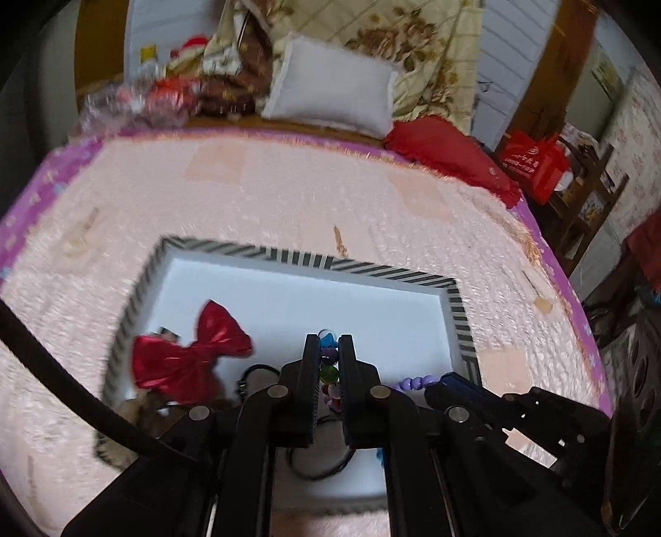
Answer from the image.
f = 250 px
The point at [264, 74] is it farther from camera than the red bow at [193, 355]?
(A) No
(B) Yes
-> (B)
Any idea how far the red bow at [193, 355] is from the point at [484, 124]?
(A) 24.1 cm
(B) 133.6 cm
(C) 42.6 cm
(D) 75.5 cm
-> (B)
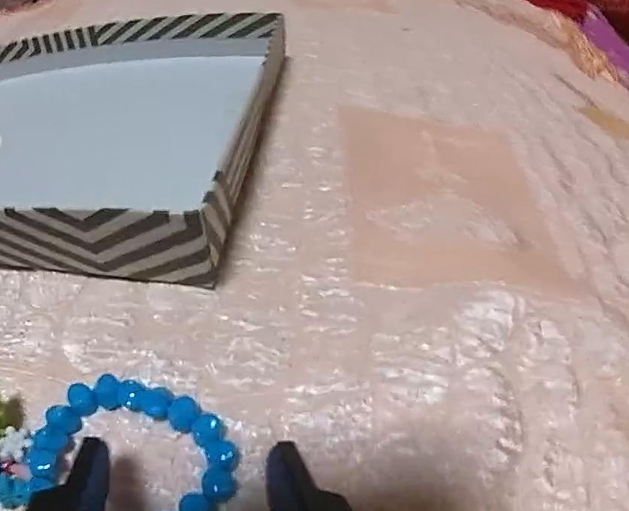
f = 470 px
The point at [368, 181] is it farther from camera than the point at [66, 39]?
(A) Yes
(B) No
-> (B)
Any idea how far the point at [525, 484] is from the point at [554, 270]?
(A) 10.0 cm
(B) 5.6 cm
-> (A)
